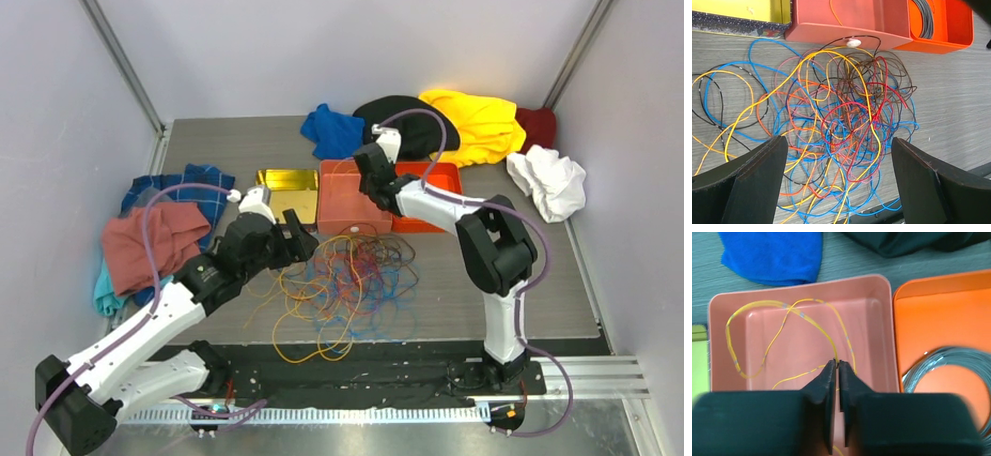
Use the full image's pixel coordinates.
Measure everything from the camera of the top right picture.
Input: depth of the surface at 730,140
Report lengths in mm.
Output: 271
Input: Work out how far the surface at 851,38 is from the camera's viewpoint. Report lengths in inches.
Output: 12
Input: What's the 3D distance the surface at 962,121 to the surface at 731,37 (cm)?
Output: 50
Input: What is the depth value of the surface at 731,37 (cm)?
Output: 28
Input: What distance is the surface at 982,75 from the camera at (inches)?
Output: 22
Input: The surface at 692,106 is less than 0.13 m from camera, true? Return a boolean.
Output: false
